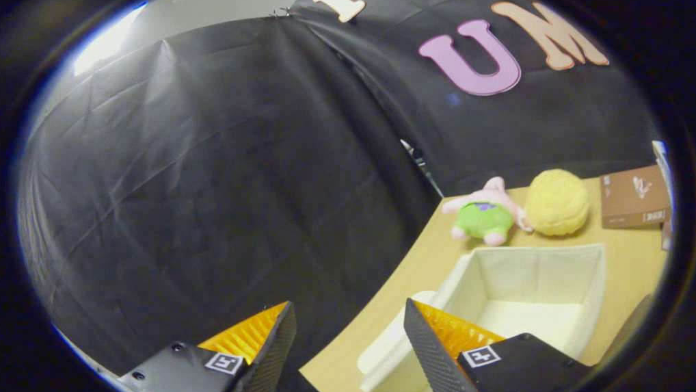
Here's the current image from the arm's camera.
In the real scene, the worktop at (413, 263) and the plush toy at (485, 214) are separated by 261mm, point to point.
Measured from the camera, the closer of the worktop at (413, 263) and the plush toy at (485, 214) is the plush toy.
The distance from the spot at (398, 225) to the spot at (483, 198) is 329mm.
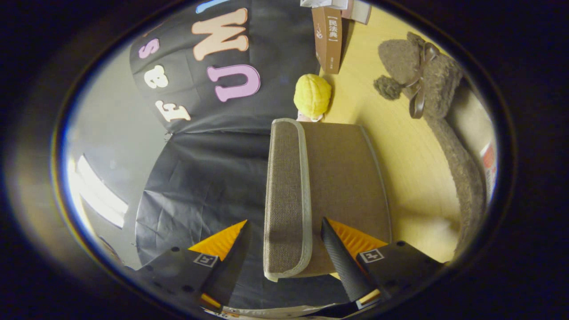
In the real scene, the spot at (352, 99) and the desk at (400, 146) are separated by 188mm, point to point.
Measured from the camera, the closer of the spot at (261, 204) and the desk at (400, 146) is the desk at (400, 146).
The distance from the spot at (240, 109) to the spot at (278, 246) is 997mm.
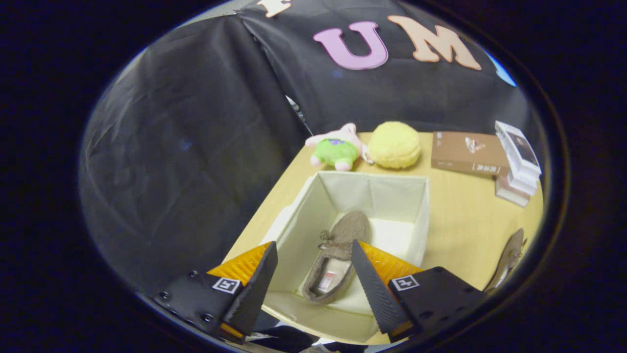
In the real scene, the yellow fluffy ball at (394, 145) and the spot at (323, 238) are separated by 317mm, point to point.
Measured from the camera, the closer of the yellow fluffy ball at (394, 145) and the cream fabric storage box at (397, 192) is the cream fabric storage box.
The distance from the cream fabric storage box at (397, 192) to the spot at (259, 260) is 220mm.
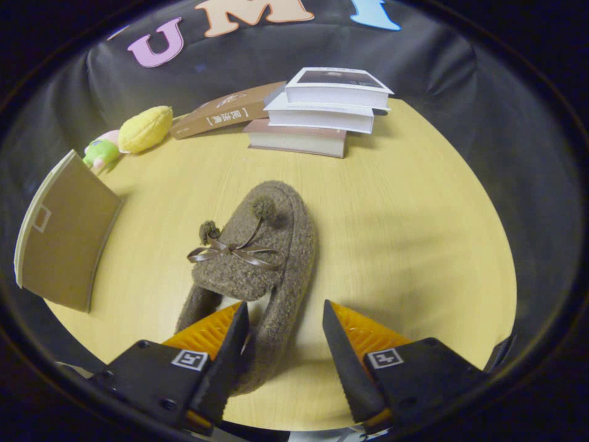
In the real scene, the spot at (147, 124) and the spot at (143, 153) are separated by 100mm, point to point.
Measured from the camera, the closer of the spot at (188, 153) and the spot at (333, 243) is the spot at (333, 243).
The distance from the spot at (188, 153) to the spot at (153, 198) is 130mm.
